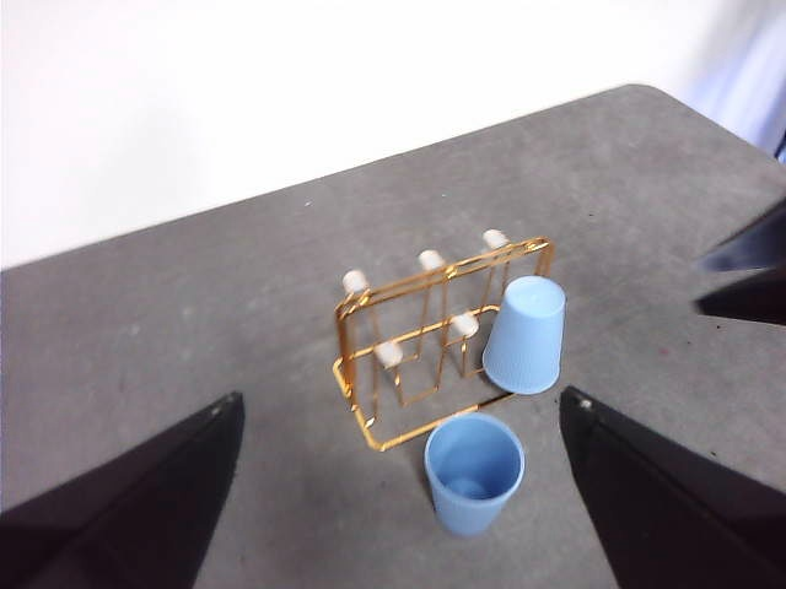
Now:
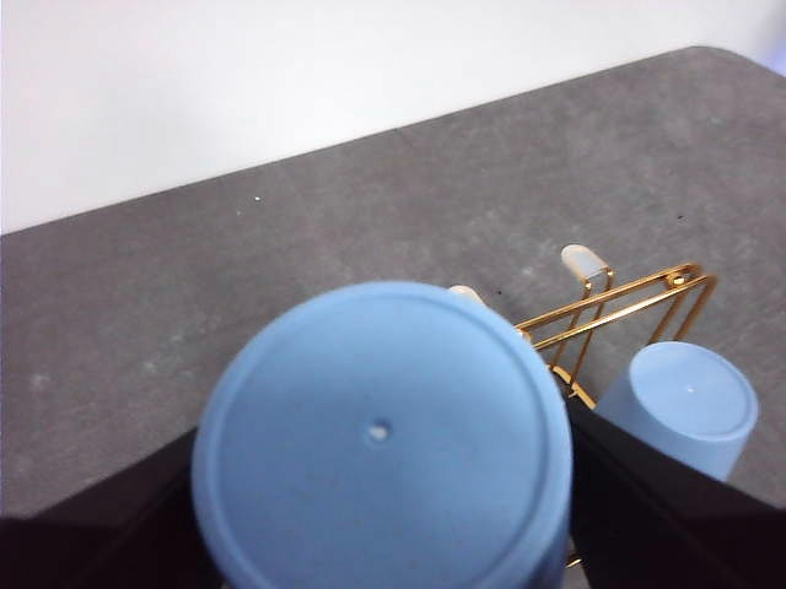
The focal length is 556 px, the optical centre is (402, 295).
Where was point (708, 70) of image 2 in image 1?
[634, 105]
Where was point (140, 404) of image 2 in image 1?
[248, 326]
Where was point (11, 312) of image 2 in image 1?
[161, 275]
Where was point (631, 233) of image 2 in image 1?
[556, 226]
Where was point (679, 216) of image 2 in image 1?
[590, 214]
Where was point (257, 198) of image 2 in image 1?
[308, 203]
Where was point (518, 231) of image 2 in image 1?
[481, 224]
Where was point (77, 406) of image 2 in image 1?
[211, 327]
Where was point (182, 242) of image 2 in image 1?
[261, 233]
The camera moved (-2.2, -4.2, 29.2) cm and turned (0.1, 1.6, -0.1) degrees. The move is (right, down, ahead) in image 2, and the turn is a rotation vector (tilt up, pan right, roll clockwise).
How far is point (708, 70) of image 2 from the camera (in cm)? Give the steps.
In image 1: (634, 105)
Lens distortion: small
Without the rotation = (634, 105) rotated by (-0.1, -1.6, 0.1) degrees = (616, 109)
Shift in x = 616 − 708 = -92 px
Pixels from centre = 616 − 402 = 214 px
Depth = (focal length × move right − pixels from centre × move ahead) ÷ shift = (556 × (-2.2) − 214 × 29.2) ÷ (-92) = (-1223.2 − 6248.8) ÷ (-92) = -7472 ÷ (-92) = 81.2 cm
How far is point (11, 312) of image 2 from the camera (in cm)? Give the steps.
In image 1: (161, 275)
Lens distortion: small
Without the rotation = (161, 275) rotated by (-0.1, -1.6, 0.1) degrees = (142, 275)
Shift in x = 142 − 11 = 131 px
Pixels from centre = 142 − 402 = -260 px
Depth = (focal length × move right − pixels from centre × move ahead) ÷ shift = (556 × (-2.2) − (-260) × 29.2) ÷ 131 = (-1223.2 − (-7592)) ÷ 131 = 6368.8 ÷ 131 = 48.6 cm
